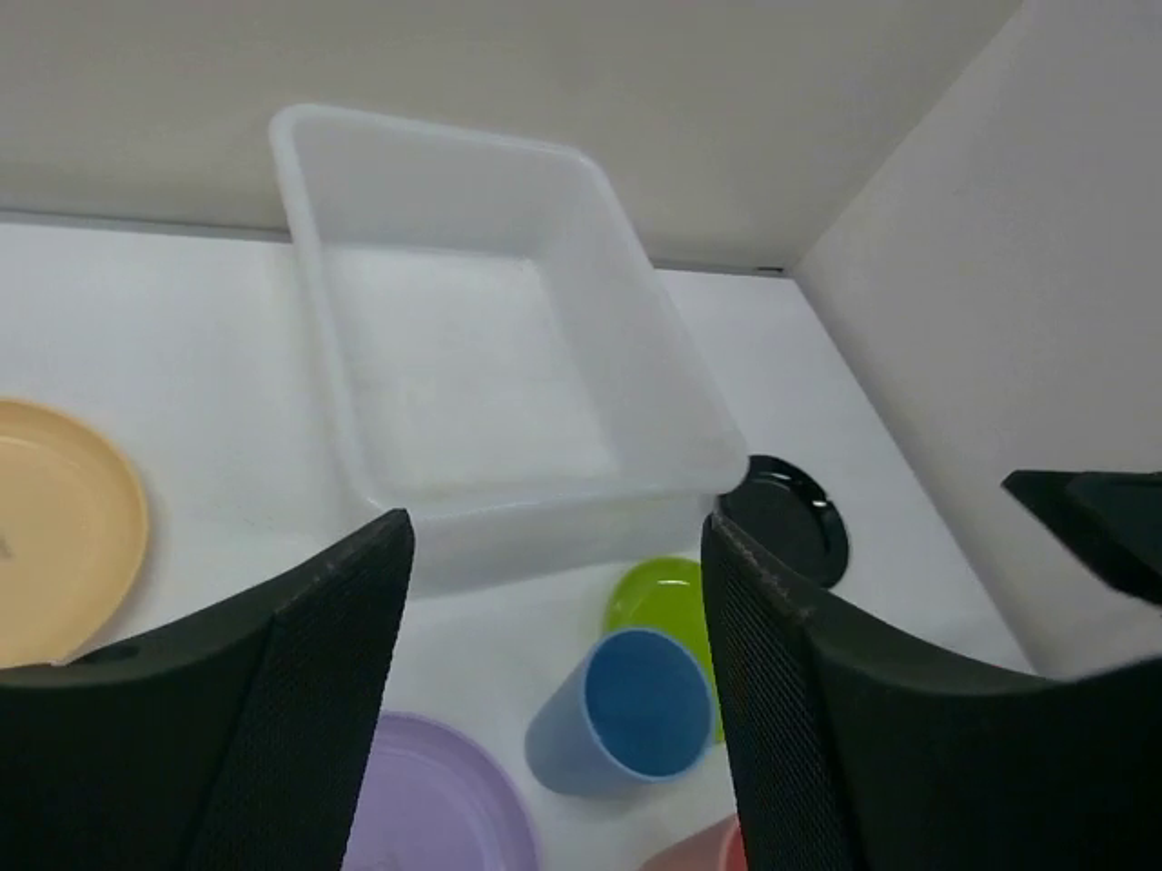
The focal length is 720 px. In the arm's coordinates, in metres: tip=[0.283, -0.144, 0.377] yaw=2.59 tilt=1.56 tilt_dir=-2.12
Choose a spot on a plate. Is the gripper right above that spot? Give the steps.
Plate: pixel (75, 512)
Where the gripper would land: (313, 830)
Error right in the image: about -0.188 m
Error up in the image: about 0.163 m
Image right, in the arm's axes = (cos(yaw), sin(yaw)) = (cos(2.59), sin(2.59)) = (-0.852, 0.524)
Image up, in the arm's axes = (-sin(yaw), cos(yaw)) = (-0.524, -0.852)
Move = error right * image right + error up * image up = -0.188 * (-0.852, 0.524) + 0.163 * (-0.524, -0.852) = (0.075, -0.237) m
Goal = tip + move = (0.283, -0.144) + (0.075, -0.237) = (0.358, -0.381) m
Distance to move = sqrt(0.075^2 + (-0.237)^2) = 0.249 m
Lined up (within 0.02 m)? 0.249 >= 0.02, so no
